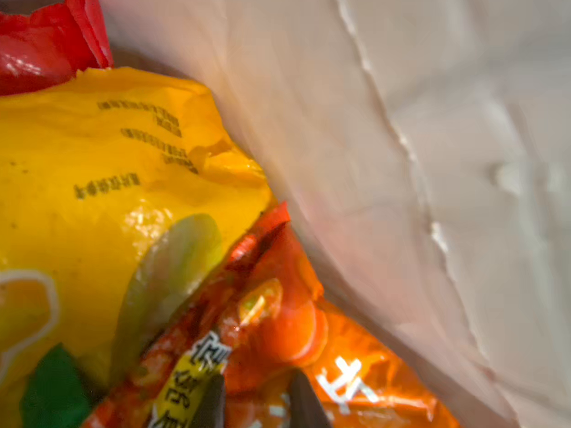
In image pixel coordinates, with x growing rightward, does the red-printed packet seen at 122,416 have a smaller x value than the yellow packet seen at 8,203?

No

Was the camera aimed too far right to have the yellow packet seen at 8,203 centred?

Yes

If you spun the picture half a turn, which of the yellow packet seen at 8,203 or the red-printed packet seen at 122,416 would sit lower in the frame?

The yellow packet

